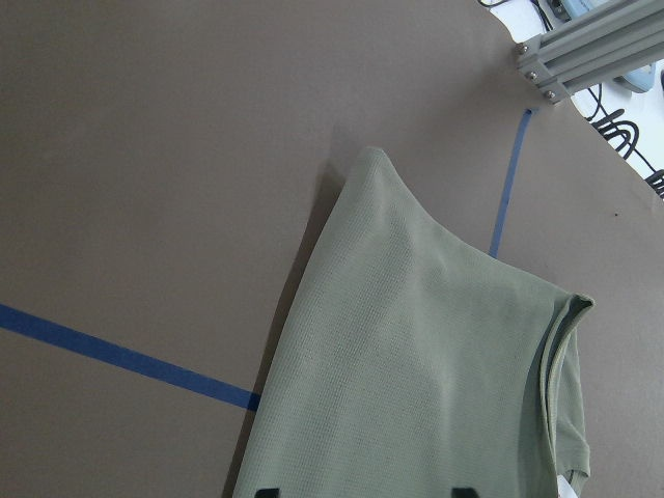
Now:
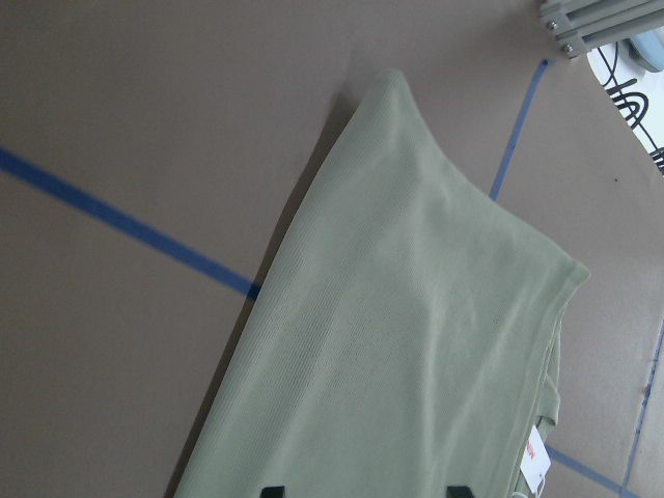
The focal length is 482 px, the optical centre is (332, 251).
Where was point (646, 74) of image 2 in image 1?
[633, 95]
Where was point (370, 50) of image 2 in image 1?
[350, 131]
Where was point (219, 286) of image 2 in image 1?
[217, 399]
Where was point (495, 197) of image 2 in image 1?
[494, 254]
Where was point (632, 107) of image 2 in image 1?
[624, 134]
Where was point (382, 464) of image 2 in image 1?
out of view
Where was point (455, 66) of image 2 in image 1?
[438, 131]
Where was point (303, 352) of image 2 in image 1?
[312, 452]
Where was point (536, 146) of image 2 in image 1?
[530, 195]
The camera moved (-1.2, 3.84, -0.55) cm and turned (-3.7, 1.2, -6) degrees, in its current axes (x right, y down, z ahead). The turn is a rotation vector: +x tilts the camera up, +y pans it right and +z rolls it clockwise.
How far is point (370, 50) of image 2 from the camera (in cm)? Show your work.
In image 1: (350, 131)
Lens distortion: small
Corrected for the turn = (350, 131) rotated by (3.7, -1.2, 6) degrees = (354, 100)
Shift in y = 100 - 50 = 50 px
Pixels from centre = 100 - 251 = -151 px
Depth = (focal length * move down - pixels from centre * move ahead) / shift = (482 * 3.84 - (-151) * (-0.55)) / 50 = (1850.88 - 83.05) / 50 = 1767.83 / 50 = 35.4 cm
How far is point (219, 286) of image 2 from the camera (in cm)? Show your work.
In image 1: (217, 399)
Lens distortion: small
Corrected for the turn = (217, 399) rotated by (3.7, -1.2, 6) degrees = (195, 353)
Shift in y = 353 - 286 = 67 px
Pixels from centre = 353 - 251 = 102 px
Depth = (focal length * move down - pixels from centre * move ahead) / shift = (482 * 3.84 - 102 * (-0.55)) / 67 = (1850.88 - (-56.1)) / 67 = 1906.98 / 67 = 28.5 cm
